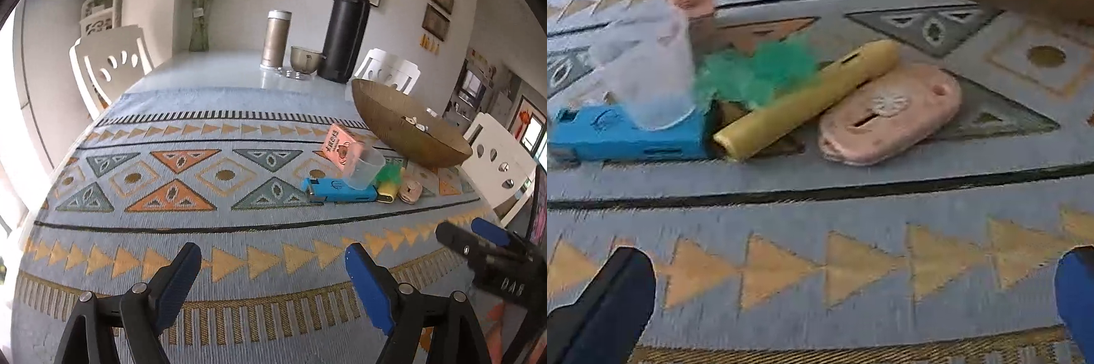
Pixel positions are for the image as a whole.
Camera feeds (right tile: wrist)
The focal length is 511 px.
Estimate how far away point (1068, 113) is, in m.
0.192
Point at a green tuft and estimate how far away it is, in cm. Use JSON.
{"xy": [764, 65], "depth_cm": 18.5}
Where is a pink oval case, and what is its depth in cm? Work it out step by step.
Position in the image: (892, 115)
Endpoints: (822, 152), (954, 78)
Span in pixels = sqrt((954 - 822)**2 + (152 - 78)**2) = 151 px
Physical span ~ 5.9 cm
Distance from the camera = focal length * physical span / span in pixels = 511 * 5.9 / 151 = 20.0 cm
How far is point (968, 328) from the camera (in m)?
0.136
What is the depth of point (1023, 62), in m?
0.215
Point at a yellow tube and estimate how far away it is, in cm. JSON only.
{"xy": [809, 98], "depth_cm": 18.7}
